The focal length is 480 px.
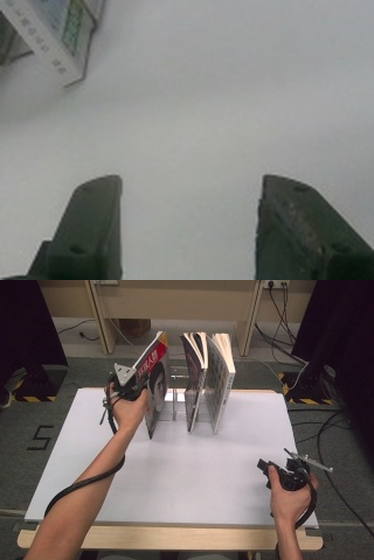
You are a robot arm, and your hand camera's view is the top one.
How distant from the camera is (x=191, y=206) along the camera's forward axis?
8.14 inches

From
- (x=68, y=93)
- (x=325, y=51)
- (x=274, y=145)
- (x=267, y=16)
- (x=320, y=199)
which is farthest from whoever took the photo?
(x=68, y=93)

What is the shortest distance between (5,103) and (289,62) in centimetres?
19.1

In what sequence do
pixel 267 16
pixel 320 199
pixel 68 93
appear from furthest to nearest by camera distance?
pixel 68 93 → pixel 267 16 → pixel 320 199

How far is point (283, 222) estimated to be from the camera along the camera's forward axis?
0.089m

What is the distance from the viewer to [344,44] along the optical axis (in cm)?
22.7

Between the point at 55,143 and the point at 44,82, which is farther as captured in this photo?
the point at 44,82

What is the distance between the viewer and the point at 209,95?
24.3 cm

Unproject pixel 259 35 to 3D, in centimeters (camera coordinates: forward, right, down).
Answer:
(25.5, 3.6, -5.3)

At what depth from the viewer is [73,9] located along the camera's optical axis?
301 millimetres

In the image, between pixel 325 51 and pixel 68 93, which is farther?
pixel 68 93

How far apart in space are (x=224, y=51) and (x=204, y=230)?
0.105 m

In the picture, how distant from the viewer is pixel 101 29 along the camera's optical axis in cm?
32.0

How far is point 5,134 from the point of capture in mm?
297

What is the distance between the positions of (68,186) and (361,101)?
5.72 inches

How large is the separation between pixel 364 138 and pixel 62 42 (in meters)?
0.176

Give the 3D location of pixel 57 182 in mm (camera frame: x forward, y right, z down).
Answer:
(250, -69, 23)

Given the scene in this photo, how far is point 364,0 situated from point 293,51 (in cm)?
4.0

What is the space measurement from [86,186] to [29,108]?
22.2cm

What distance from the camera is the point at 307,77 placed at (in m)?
0.225

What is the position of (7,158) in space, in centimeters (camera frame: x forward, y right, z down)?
(28.1, -10.9, 1.1)

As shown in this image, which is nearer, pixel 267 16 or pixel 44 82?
pixel 267 16

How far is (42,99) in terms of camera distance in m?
0.301
